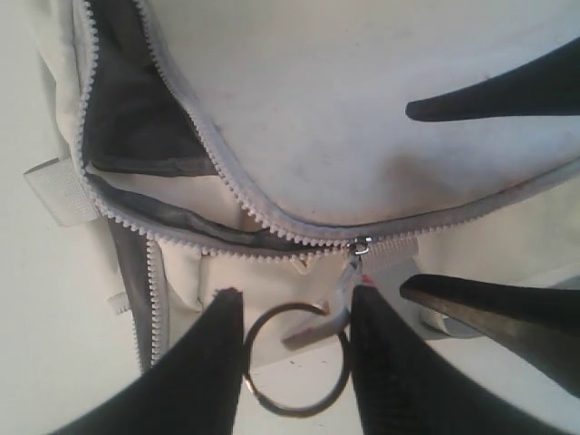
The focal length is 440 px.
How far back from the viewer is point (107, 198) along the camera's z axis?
7.63 inches

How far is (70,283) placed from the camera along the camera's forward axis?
0.306 metres

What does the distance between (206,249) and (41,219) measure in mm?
174

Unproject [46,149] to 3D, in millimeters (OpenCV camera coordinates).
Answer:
(-167, -33, 311)

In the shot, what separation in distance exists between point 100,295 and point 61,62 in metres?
0.168

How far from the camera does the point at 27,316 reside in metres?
0.304

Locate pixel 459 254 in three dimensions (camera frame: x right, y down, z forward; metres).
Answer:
(0.120, 0.040, 0.313)

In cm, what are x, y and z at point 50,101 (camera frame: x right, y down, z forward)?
(-16.6, -6.7, 31.3)

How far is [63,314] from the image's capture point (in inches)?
11.99

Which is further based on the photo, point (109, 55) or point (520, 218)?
point (520, 218)

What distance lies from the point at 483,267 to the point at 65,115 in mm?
277

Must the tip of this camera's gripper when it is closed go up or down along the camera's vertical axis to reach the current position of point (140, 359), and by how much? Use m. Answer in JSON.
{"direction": "down", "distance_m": 0.075}

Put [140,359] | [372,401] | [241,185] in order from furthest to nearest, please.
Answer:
[140,359]
[241,185]
[372,401]

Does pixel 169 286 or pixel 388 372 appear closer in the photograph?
pixel 388 372

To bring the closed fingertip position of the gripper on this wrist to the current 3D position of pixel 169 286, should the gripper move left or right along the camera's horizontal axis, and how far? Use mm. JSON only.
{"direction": "left", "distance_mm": 69}

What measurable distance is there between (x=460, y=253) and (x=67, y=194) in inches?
10.68

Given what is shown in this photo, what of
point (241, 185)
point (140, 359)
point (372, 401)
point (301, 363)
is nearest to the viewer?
point (372, 401)

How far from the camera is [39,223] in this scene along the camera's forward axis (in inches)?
12.16

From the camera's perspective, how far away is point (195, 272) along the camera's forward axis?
23.5cm

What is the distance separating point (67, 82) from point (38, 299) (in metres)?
0.176

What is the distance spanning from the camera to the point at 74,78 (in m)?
0.199

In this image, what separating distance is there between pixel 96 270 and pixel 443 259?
238 millimetres

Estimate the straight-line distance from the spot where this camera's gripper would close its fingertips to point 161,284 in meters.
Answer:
0.154

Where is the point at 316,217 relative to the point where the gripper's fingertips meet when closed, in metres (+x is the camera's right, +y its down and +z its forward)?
(0.011, -0.023, 0.082)

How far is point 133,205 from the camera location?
7.73 inches

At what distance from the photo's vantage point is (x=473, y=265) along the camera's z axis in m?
0.315

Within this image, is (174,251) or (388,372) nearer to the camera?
(388,372)
